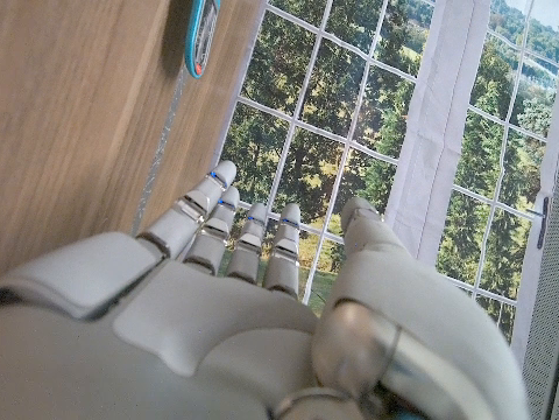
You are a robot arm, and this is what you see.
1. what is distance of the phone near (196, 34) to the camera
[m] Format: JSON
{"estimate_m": 0.216}
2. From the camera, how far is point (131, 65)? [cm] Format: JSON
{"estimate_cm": 18.2}
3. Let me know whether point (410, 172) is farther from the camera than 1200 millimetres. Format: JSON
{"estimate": false}
